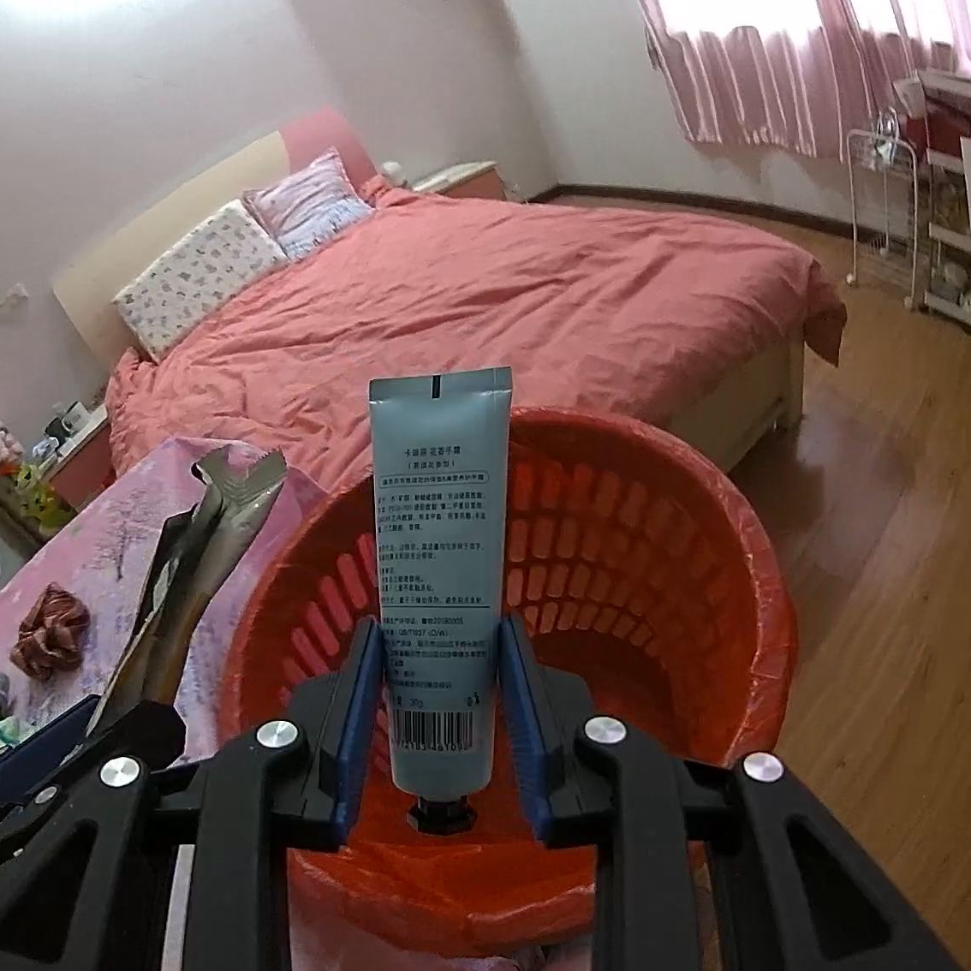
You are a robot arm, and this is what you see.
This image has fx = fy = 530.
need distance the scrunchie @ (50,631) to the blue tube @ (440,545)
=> 32.9 centimeters
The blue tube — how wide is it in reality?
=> 2.7 centimeters
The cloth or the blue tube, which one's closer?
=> the blue tube
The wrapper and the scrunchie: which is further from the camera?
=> the scrunchie
